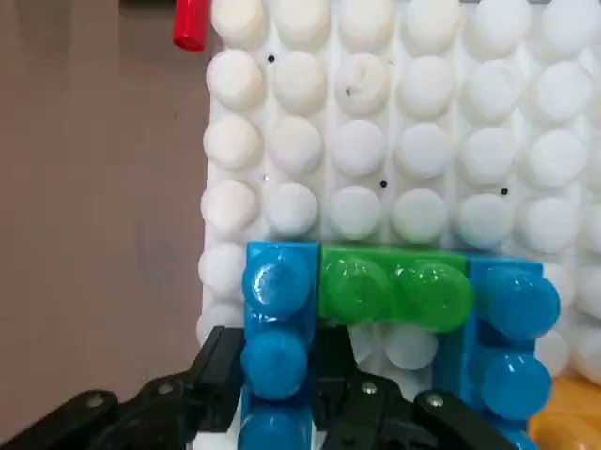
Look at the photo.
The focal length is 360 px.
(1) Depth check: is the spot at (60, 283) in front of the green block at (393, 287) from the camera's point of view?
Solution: No.
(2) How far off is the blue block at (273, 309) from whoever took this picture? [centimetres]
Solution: 12.5 cm.
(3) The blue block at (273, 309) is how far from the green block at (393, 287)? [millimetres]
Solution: 51 mm.
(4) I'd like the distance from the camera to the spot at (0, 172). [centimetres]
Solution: 22.5 cm.
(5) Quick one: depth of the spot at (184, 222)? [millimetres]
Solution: 218 mm.
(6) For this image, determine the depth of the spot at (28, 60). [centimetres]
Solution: 22.0 cm.
